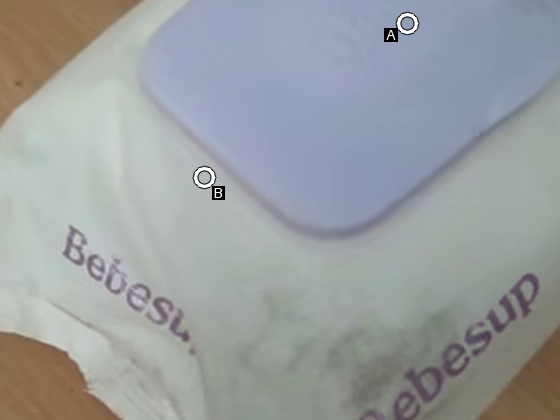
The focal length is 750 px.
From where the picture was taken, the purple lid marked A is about 6.2 inches away.
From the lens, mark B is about 6.1 inches away.
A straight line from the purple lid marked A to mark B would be 2.1 inches long.
